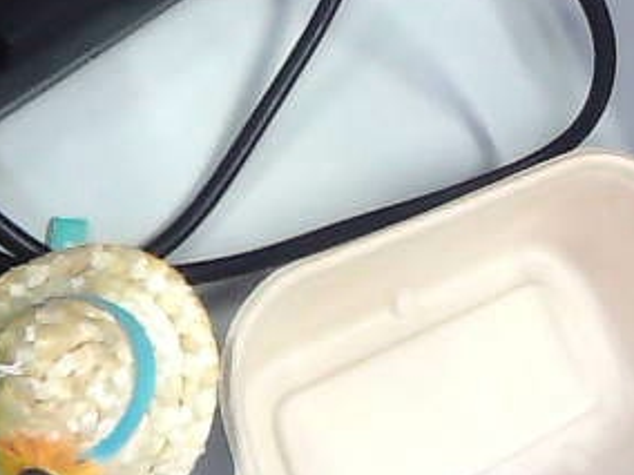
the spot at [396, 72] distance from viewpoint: 0.378 metres
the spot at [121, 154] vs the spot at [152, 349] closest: the spot at [152, 349]
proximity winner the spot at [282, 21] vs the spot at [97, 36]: the spot at [97, 36]
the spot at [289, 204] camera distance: 0.343 metres
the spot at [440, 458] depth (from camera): 0.335 metres
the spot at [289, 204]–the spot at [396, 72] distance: 0.073 metres
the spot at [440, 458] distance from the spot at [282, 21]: 0.162 metres
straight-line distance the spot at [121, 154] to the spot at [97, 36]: 0.039 metres
